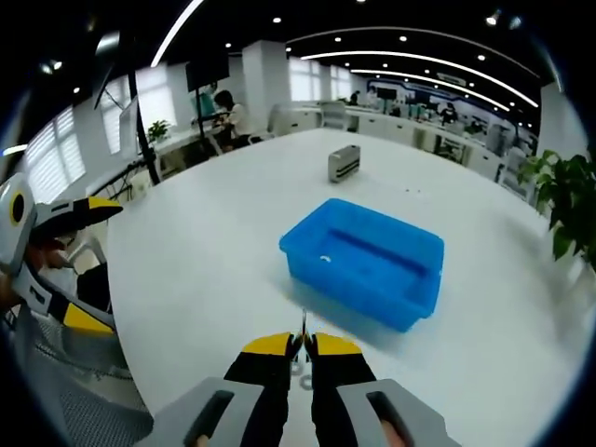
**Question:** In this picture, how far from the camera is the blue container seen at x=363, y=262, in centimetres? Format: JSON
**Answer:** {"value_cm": 24.9}

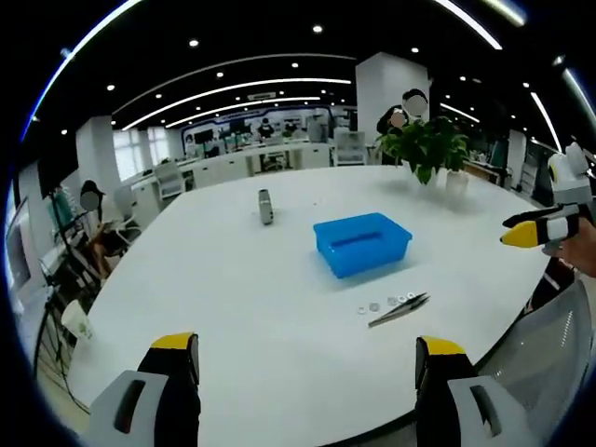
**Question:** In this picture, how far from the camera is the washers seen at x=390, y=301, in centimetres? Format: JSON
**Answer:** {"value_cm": 28.4}

